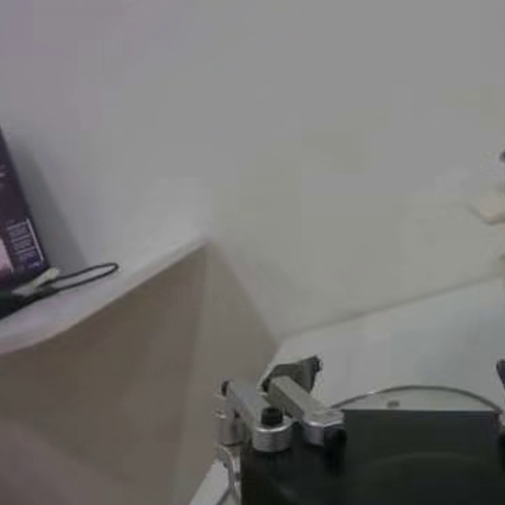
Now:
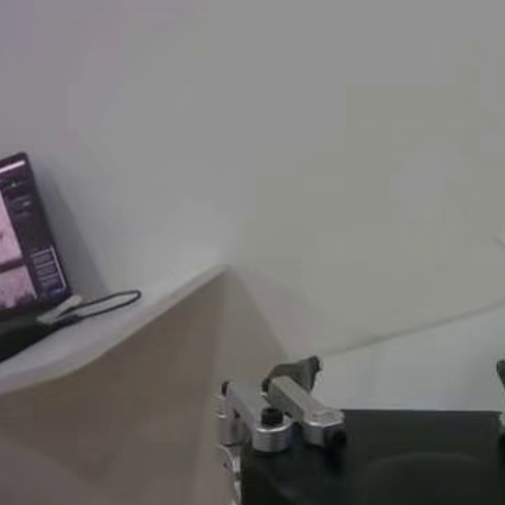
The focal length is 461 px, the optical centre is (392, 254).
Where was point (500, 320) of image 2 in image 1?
[480, 294]
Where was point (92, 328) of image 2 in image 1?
[68, 299]
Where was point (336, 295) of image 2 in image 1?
[318, 269]
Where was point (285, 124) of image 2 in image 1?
[265, 96]
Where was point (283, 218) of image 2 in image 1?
[264, 192]
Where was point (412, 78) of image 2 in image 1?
[393, 50]
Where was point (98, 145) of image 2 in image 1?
[73, 116]
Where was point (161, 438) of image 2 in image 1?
[144, 412]
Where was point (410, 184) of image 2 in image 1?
[392, 158]
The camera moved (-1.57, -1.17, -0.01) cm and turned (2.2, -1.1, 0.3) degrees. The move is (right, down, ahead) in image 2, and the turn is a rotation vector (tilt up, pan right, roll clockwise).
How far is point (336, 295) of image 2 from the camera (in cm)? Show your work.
Same point in image 1: (318, 269)
Lens distortion: small
Corrected for the turn = (318, 269) rotated by (-2.2, 1.1, -0.3) degrees = (327, 287)
Parallax in x = 327 - 336 = -9 px, too small to triangulate
Depth ≈ 75.8 cm
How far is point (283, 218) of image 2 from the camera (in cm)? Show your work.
Same point in image 1: (264, 192)
Lens distortion: small
Corrected for the turn = (264, 192) rotated by (-2.2, 1.1, -0.3) degrees = (274, 211)
Parallax in x = 274 - 283 = -9 px, too small to triangulate
Depth ≈ 73.5 cm
